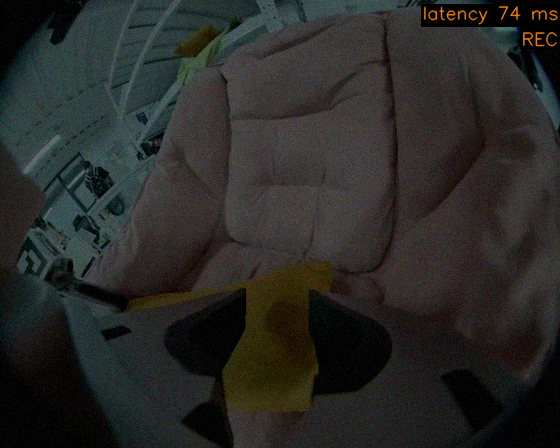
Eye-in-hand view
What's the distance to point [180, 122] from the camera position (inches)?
Roughly 9.4 inches.
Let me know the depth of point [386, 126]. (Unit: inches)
5.7 inches.
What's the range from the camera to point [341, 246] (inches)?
Roughly 8.0 inches.
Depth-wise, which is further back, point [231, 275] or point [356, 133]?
The more distant is point [231, 275].
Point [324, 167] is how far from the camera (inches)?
Maybe 8.5 inches.
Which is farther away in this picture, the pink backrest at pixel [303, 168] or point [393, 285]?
That would be the pink backrest at pixel [303, 168].
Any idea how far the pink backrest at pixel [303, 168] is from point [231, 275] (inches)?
roughly 9.8 inches
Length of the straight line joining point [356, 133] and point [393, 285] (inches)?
That's roughly 8.6 inches.
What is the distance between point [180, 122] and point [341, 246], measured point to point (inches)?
Just about 16.9 inches.
